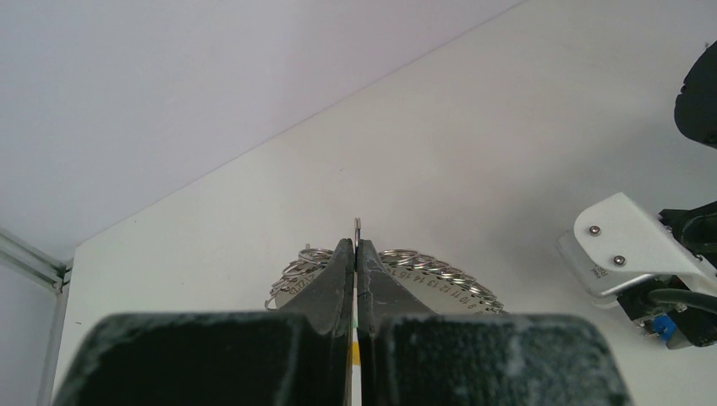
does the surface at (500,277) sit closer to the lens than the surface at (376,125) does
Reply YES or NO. YES
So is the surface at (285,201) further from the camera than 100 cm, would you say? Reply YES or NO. NO
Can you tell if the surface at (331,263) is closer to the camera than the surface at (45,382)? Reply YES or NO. YES
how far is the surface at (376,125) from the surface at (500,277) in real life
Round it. 33 cm
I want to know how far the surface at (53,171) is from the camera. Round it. 53 cm
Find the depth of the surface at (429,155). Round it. 52 cm
